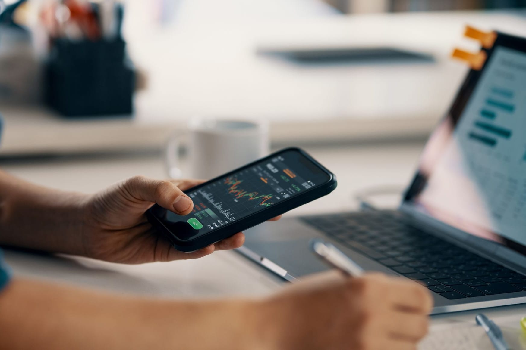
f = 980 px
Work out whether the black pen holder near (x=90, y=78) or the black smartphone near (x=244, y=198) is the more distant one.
the black pen holder

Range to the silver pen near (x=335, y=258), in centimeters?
65.1 cm

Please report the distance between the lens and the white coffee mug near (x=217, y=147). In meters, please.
0.956 m

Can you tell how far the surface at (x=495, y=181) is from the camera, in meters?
0.912 m

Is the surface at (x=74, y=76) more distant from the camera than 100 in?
no

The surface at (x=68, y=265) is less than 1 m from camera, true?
yes

